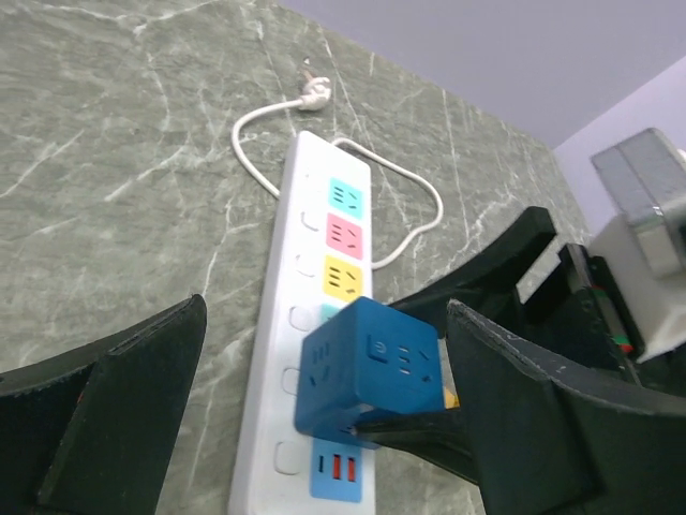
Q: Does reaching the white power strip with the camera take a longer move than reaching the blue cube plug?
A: Yes
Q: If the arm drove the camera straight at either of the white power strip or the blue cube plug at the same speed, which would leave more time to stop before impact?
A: The white power strip
